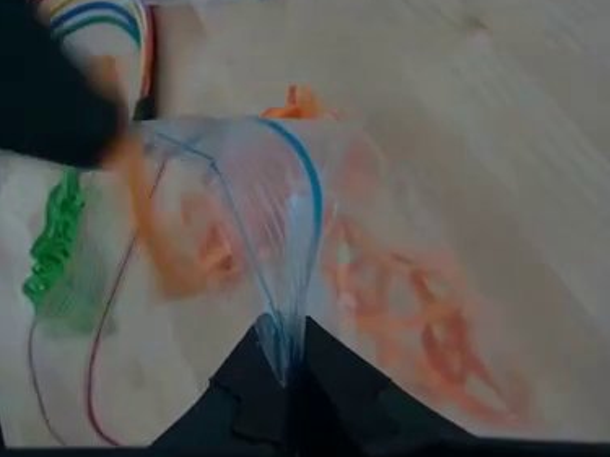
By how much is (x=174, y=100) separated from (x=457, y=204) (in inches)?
8.76

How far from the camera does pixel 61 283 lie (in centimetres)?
42.9

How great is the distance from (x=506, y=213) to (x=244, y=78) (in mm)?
188

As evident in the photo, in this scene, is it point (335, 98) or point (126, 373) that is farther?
point (126, 373)

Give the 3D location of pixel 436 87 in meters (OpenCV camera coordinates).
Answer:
(0.066, -0.072, 0.282)

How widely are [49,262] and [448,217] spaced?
316 millimetres

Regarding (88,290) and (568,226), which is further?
(88,290)

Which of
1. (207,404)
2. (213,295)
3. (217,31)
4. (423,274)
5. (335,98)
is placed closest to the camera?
(207,404)

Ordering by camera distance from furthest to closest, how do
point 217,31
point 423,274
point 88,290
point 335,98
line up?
point 88,290, point 217,31, point 335,98, point 423,274

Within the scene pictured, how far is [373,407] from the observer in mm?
67

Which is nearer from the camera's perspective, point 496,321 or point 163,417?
point 496,321

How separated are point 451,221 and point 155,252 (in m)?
0.21

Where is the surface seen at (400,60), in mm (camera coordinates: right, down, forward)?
(50, -90, 295)

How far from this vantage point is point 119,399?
1.224 feet

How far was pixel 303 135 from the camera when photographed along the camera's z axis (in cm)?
32.0

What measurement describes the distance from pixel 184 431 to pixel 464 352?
0.22m

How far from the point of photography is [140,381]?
0.36m

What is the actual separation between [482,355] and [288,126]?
169mm

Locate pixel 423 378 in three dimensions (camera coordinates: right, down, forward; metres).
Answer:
(0.056, 0.072, 0.262)

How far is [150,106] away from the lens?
39.1 centimetres

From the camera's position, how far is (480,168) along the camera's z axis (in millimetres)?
264

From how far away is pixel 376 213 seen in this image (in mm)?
288

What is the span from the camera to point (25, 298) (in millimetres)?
458
